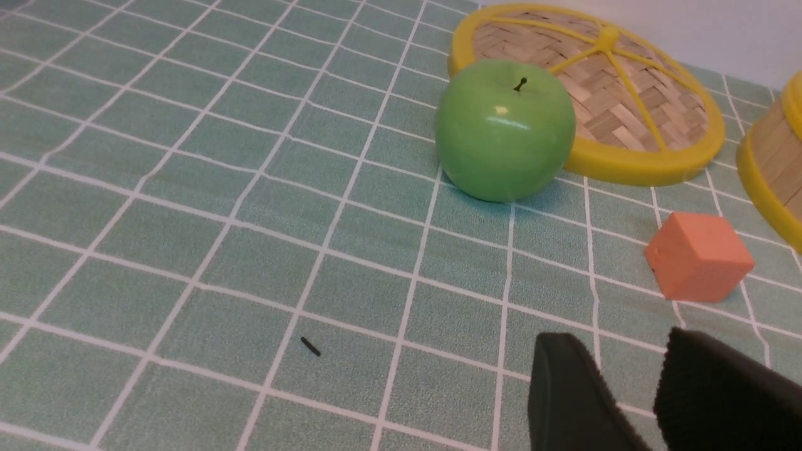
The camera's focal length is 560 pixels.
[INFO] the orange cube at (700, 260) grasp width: 2.0 inches
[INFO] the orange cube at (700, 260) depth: 11.5 inches
